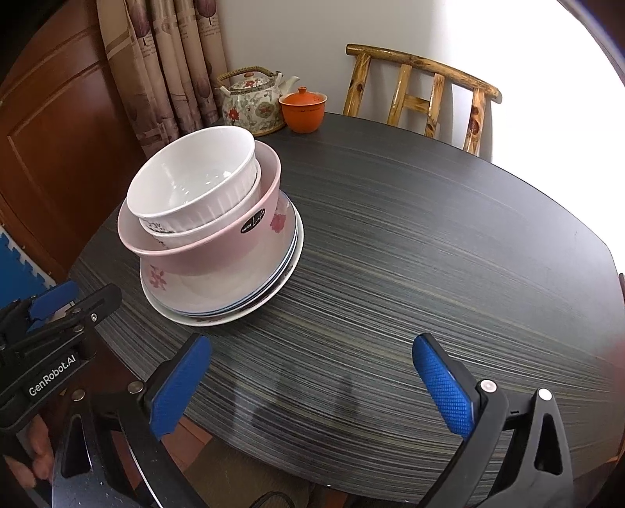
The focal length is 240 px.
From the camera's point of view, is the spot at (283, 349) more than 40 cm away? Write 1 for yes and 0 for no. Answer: 0
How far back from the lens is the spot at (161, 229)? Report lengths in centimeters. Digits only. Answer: 14.7
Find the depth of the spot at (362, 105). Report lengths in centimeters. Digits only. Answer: 59.7
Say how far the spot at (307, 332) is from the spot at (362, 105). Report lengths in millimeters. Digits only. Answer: 681
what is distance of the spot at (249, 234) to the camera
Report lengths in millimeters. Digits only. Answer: 163
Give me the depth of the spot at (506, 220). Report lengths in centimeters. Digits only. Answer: 29.4
